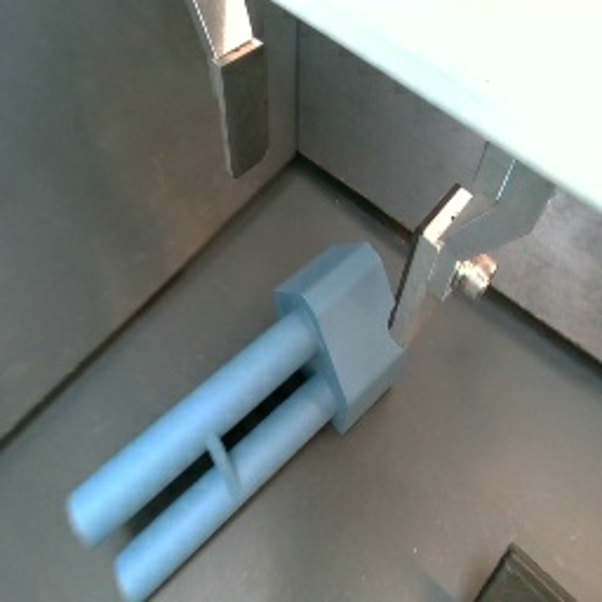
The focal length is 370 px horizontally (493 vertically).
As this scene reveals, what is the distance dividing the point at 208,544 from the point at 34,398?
4.28 inches

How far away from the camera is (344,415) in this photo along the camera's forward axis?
0.180 metres

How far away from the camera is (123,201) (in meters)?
0.216

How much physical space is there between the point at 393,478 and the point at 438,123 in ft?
0.579

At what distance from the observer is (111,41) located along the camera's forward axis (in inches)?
8.29

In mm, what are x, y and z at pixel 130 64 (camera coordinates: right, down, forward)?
(-97, -107, 217)

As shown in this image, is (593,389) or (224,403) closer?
(224,403)

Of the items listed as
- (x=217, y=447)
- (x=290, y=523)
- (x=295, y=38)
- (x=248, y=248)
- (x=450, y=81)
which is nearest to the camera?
(x=450, y=81)

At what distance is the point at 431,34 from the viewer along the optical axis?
0.066 m

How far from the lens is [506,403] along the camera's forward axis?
211 millimetres

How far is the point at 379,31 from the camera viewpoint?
0.231 ft

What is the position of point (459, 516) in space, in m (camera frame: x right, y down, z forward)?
(0.083, 0.080, 0.182)

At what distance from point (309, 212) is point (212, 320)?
0.098m

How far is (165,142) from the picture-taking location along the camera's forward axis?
0.231 metres

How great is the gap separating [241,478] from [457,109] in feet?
0.469

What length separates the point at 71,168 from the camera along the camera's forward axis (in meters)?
0.200

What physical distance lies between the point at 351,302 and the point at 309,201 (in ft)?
0.417

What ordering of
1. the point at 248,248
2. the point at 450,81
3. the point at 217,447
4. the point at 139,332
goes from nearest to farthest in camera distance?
the point at 450,81 < the point at 217,447 < the point at 139,332 < the point at 248,248

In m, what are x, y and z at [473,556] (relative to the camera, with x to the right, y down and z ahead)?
(0.086, 0.090, 0.174)

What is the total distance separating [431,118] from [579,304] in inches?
4.98

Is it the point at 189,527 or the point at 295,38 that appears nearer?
the point at 189,527

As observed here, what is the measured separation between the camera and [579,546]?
0.177m

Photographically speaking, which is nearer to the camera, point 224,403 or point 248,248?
point 224,403
